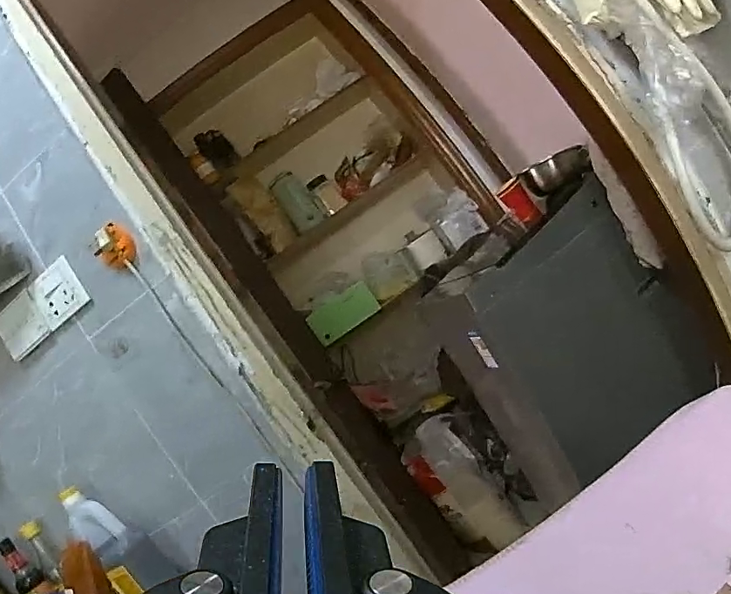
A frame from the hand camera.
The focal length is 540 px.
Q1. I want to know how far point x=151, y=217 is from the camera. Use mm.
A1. 725 mm

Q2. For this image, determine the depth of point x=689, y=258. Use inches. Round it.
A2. 32 in

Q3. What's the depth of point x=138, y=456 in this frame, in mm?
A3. 708 mm

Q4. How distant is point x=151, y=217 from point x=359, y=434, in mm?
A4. 944 mm

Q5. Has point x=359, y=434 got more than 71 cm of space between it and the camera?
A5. yes

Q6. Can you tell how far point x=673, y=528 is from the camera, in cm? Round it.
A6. 30 cm

